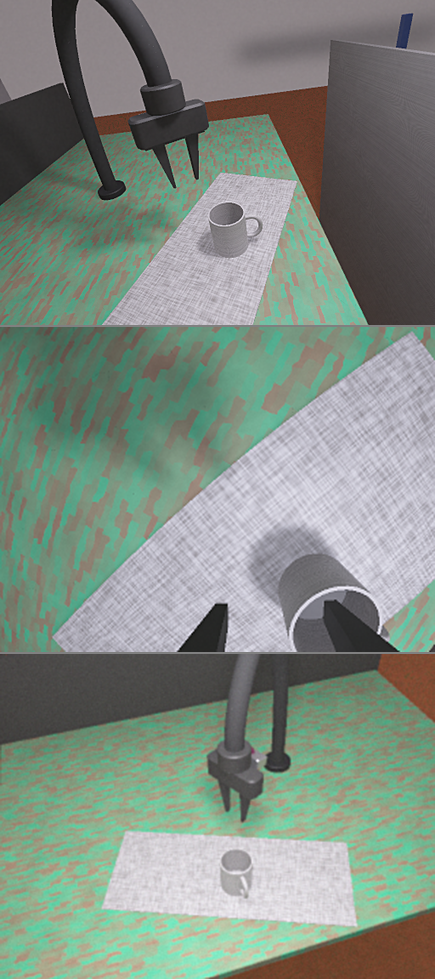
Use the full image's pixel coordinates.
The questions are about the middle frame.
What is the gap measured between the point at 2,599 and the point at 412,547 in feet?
1.899

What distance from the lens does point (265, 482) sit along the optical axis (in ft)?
0.942

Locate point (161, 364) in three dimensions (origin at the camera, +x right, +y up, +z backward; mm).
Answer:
(-64, 139, -295)

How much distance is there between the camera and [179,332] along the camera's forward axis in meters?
0.291

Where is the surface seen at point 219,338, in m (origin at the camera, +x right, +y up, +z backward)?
(-0.002, 0.167, -0.287)

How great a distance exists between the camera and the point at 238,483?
0.290m

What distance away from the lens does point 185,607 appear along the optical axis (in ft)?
0.996

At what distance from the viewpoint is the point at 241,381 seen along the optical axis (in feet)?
0.941

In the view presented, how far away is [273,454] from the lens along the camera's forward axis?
285 mm

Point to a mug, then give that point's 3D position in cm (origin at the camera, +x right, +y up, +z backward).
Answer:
(309, 626), at (9.7, -14.5, -26.9)

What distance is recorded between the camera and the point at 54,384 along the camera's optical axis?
0.311 meters

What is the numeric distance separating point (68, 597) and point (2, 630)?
0.192 metres

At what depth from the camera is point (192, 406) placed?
0.964ft
